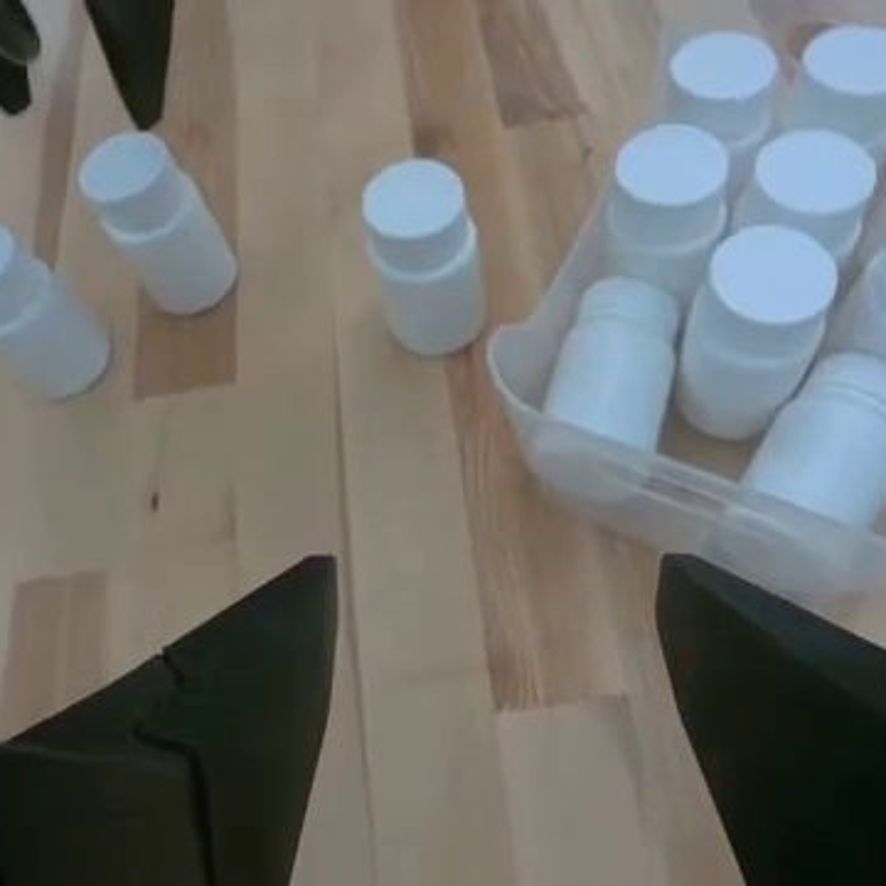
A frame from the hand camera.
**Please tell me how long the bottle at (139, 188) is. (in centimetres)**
7.6

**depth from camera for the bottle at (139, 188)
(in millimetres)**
294

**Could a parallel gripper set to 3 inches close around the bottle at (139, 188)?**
Yes

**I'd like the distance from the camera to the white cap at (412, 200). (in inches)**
10.7

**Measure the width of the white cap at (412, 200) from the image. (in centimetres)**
3.5

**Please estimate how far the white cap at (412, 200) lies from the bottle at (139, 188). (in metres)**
0.104

